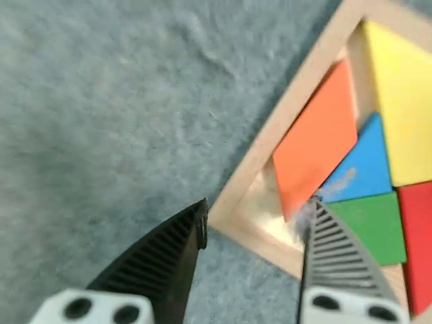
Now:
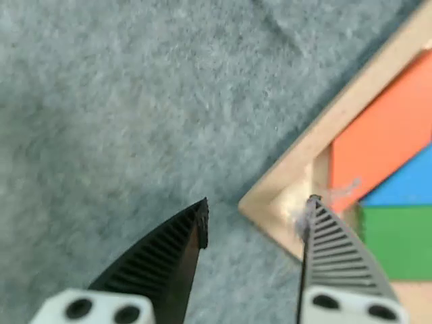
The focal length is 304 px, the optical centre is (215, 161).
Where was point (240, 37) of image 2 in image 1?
[179, 72]
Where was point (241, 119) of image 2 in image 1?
[194, 141]
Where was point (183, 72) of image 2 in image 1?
[137, 107]
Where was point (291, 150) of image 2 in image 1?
[240, 163]
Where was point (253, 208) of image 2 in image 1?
[216, 219]
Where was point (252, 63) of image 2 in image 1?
[194, 92]
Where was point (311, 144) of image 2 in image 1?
[255, 156]
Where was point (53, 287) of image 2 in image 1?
hidden
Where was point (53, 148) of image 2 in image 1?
[39, 188]
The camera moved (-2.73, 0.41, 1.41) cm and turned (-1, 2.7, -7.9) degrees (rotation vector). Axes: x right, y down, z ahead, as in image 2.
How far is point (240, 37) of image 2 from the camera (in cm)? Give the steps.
Same point in image 1: (179, 72)
Lens distortion: small
Corrected for the turn = (179, 72) rotated by (1, -2.7, 7.9) degrees = (177, 61)
Disparity in x = 177 - 240 = -63 px
Pixels from centre = 177 - 215 = -38 px
Depth = (focal length * move right - pixels from centre * move ahead) / disparity = (304 * (-2.73) - (-38) * 1.41) / (-63) = (-829.92 - (-53.58)) / (-63) = -776.34 / (-63) = 12.3 cm
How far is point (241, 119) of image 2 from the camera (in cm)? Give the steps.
Same point in image 1: (194, 141)
Lens distortion: small
Corrected for the turn = (194, 141) rotated by (1, -2.7, 7.9) degrees = (183, 132)
Disparity in x = 183 - 241 = -58 px
Pixels from centre = 183 - 215 = -32 px
Depth = (focal length * move right - pixels from centre * move ahead) / disparity = (304 * (-2.73) - (-32) * 1.41) / (-58) = (-829.92 - (-45.12)) / (-58) = -784.8 / (-58) = 13.5 cm
